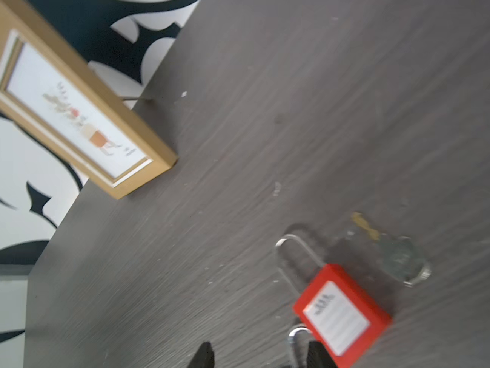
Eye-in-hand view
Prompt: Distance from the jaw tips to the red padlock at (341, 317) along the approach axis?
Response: 4.4 centimeters.

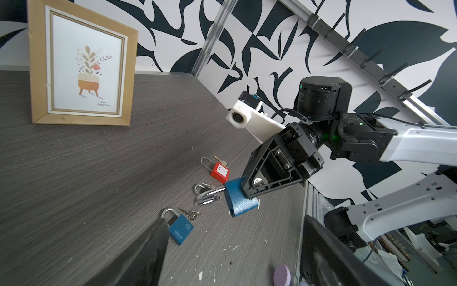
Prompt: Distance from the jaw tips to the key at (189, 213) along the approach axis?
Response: 16.9 centimeters.

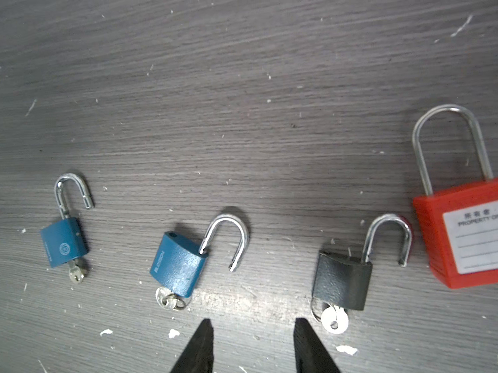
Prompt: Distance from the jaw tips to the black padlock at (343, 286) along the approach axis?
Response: 3.9 centimeters.

